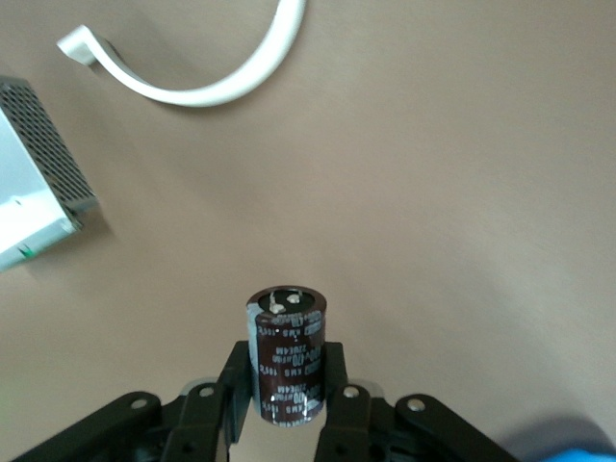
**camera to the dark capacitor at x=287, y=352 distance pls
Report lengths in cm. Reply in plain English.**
The distance between the lens and the dark capacitor at x=287, y=352 is 13.3 cm.

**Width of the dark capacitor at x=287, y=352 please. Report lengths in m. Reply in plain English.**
The span of the dark capacitor at x=287, y=352 from edge to edge is 0.027 m.

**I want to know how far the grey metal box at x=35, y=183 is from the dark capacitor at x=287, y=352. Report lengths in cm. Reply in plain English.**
Measured in 3D, the distance from the grey metal box at x=35, y=183 to the dark capacitor at x=287, y=352 is 24.9 cm.

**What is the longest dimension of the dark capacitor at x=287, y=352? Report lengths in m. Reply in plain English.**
The true length of the dark capacitor at x=287, y=352, not its pixel size, is 0.053 m.

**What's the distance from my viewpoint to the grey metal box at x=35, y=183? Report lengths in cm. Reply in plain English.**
In this image, the depth of the grey metal box at x=35, y=183 is roughly 26.9 cm.

